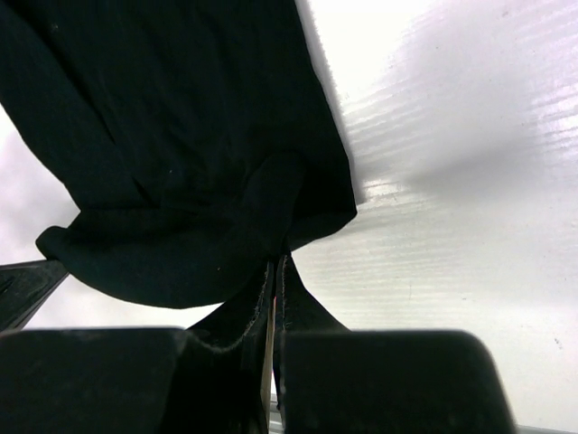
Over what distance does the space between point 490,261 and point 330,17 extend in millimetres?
132

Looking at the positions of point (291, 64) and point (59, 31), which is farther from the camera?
point (59, 31)

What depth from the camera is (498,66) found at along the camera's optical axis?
5.16 inches

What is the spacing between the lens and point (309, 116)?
0.168 m

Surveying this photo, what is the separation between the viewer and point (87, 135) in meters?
0.243

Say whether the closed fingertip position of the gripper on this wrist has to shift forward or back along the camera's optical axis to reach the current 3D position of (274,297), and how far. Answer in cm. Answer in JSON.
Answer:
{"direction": "back", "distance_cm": 4.7}

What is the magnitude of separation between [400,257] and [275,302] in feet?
0.355

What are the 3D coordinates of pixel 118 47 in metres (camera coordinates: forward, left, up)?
(0.196, 0.095, 0.095)

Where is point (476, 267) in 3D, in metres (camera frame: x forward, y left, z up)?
(0.172, -0.090, -0.023)

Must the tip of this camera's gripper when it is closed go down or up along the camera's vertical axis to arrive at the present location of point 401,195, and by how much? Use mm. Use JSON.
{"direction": "up", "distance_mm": 31}

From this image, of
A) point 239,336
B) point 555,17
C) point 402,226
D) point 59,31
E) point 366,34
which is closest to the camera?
point 239,336

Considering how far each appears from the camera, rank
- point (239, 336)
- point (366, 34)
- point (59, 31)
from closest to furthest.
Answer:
1. point (239, 336)
2. point (366, 34)
3. point (59, 31)

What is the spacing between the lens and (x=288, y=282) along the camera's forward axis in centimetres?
11.2

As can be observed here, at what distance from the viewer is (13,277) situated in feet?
0.845

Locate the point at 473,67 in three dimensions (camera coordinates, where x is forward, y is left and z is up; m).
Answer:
(0.134, -0.070, 0.058)

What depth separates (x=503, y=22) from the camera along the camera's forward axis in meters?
0.124

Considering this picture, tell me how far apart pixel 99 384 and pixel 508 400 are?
23.9 cm

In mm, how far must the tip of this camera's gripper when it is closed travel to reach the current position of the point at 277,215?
29

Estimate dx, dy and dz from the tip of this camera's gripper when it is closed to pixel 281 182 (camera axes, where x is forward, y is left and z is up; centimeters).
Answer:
(2.6, -0.1, 3.7)

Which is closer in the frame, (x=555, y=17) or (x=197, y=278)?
(x=555, y=17)

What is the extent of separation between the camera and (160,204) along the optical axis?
0.799ft

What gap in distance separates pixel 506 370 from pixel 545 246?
8.2cm

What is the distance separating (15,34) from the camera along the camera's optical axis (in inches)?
8.79

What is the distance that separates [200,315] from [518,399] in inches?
8.98

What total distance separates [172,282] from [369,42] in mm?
179

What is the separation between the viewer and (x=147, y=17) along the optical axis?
0.179 metres
